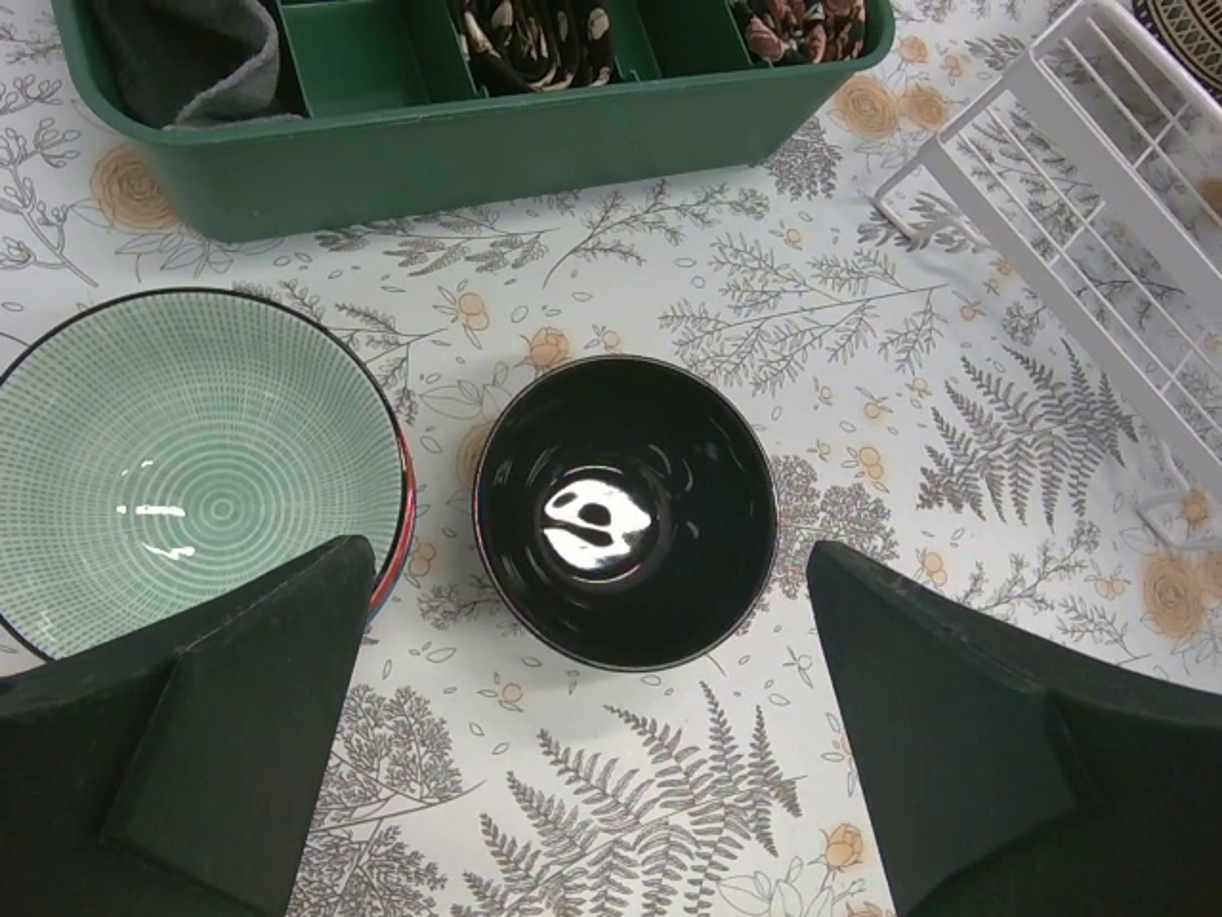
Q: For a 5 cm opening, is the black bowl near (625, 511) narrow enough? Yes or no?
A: no
